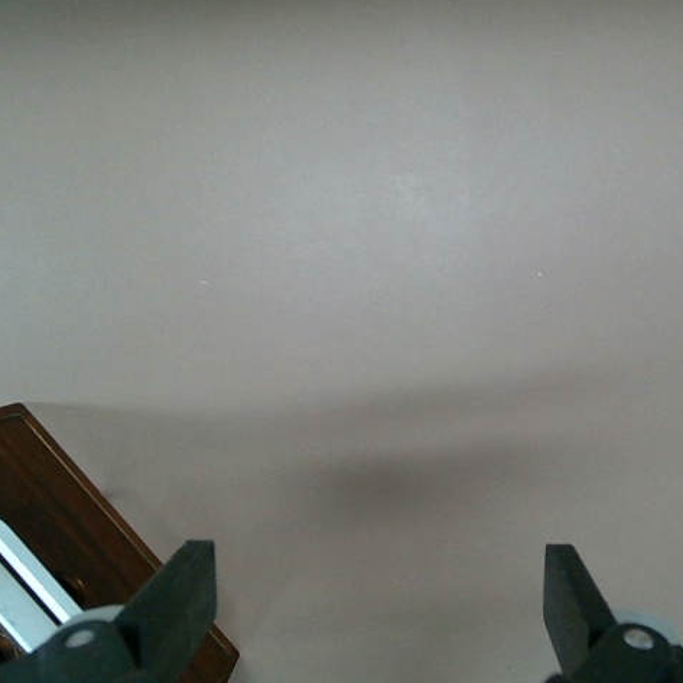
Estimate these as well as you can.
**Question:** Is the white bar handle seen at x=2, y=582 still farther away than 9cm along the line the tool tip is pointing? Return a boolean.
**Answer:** true

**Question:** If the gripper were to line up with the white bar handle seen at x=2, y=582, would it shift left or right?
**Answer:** left

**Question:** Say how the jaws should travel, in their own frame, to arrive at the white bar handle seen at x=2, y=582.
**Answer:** left: 29.7cm, down: 16.6cm, forward: 23.1cm

